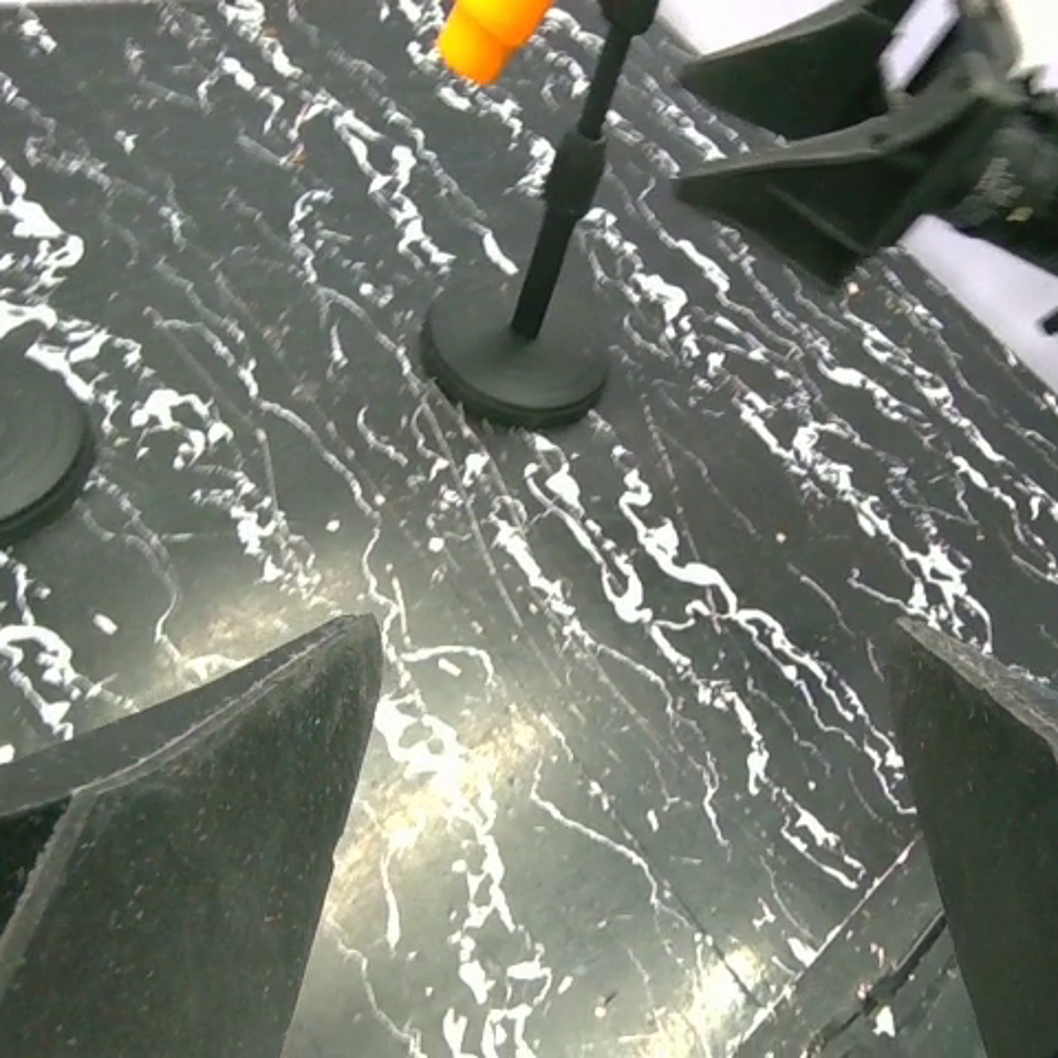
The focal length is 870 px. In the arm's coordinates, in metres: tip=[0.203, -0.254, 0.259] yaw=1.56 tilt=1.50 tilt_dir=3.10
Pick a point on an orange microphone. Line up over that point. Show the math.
Orange microphone: at (470, 34)
Spot straight below the gripper: (418, 922)
Gap right in the image ~ -0.052 m, after correcting for the viewing angle (in raw pixels, the point is right of the landing spot)
Gap up in the image ~ 0.267 m
Image right, in the arm's axes = (cos(yaw), sin(yaw)) = (cos(1.56), sin(1.56)) = (0.011, 1.000)
Image up, in the arm's axes = (-sin(yaw), cos(yaw)) = (-1.000, 0.011)
Move = gap right * image right + gap up * image up = -0.052 * (0.011, 1.000) + 0.267 * (-1.000, 0.011) = (-0.268, -0.049) m
Goal = tip + move = (0.203, -0.254) + (-0.268, -0.049) = (-0.065, -0.303) m
Distance to move = sqrt((-0.268)**2 + (-0.049)**2) = 0.272 m
Lined up before the move (within 0.02 m)? 0.272 >= 0.02, so no
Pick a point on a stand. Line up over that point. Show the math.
Stand: at (25, 439)
Spot straight below the gripper: (418, 922)
Gap right in the image ~ -0.195 m
Gap up in the image ~ 0.174 m
Image right, in the arm's axes = (cos(yaw), sin(yaw)) = (cos(1.56), sin(1.56)) = (0.011, 1.000)
Image up, in the arm's axes = (-sin(yaw), cos(yaw)) = (-1.000, 0.011)
Move = gap right * image right + gap up * image up = -0.195 * (0.011, 1.000) + 0.174 * (-1.000, 0.011) = (-0.176, -0.193) m
Goal = tip + move = (0.203, -0.254) + (-0.176, -0.193) = (0.027, -0.447) m
Distance to move = sqrt((-0.176)**2 + (-0.193)**2) = 0.261 m
Lined up before the move (within 0.02 m)? 0.261 >= 0.02, so no
